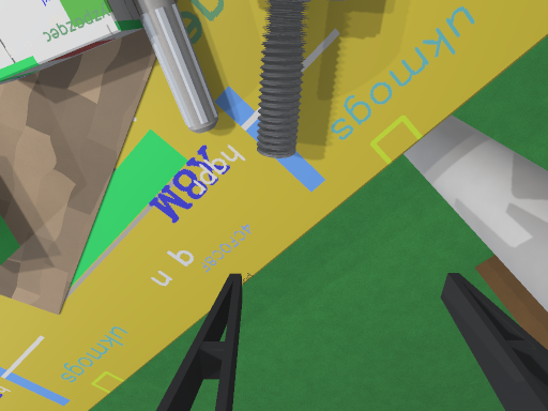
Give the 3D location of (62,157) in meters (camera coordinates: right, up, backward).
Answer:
(-0.119, 0.027, -0.201)

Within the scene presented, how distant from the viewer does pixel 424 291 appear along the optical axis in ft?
4.88

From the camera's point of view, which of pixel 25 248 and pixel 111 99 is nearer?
pixel 111 99

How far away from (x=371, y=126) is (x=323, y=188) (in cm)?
4.4

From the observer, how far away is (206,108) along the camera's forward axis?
174mm

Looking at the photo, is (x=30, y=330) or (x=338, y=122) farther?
(x=30, y=330)

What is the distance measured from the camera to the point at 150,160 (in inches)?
8.01

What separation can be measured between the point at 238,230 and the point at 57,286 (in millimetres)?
134

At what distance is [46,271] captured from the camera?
240 mm

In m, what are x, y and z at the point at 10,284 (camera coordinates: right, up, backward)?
(-0.181, -0.054, -0.245)

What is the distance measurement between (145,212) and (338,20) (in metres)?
0.15

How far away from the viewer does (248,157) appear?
20.3 centimetres

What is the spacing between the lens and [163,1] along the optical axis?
0.15 metres

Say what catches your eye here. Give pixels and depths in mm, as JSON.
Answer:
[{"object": "bolt", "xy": [282, 79], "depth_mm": 152}, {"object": "box", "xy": [58, 31], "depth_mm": 143}]

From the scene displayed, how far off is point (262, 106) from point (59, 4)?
8.8 cm

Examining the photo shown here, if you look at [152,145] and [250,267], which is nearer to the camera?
[152,145]

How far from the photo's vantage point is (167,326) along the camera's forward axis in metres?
0.27

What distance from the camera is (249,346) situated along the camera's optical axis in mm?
1639
